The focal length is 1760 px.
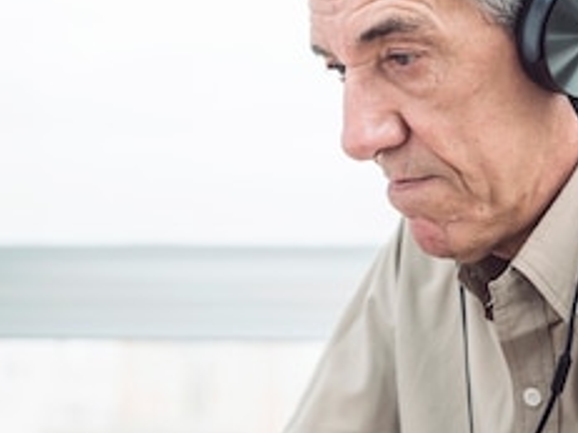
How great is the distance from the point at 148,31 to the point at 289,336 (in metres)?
0.48

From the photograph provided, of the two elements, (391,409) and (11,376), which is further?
(11,376)

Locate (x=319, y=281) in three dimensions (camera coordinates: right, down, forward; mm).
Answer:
(42, 91, 2480)

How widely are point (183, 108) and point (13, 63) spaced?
0.84ft

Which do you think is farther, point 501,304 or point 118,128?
point 118,128

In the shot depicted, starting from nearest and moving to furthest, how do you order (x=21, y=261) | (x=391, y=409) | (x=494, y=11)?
(x=494, y=11) < (x=391, y=409) < (x=21, y=261)

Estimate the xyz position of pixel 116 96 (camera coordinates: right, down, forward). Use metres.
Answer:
(-0.25, -0.17, 2.54)

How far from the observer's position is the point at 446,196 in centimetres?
153

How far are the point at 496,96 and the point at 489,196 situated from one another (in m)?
0.09

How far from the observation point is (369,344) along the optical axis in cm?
184

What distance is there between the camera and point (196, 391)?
252cm

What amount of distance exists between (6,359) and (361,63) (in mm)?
1174

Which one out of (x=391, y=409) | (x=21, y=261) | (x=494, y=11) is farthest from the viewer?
(x=21, y=261)

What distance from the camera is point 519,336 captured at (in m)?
1.56

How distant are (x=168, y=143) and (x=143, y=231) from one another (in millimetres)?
131

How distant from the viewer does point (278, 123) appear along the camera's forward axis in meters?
2.53

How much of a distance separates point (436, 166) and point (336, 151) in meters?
1.01

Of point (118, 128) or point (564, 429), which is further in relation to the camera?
point (118, 128)

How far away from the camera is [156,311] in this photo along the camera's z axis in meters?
2.49

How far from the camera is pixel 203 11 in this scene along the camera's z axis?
2531 millimetres

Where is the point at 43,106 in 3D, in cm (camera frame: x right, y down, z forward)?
(-36, -16, 255)

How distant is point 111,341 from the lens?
2.52m

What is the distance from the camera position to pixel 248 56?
253 cm
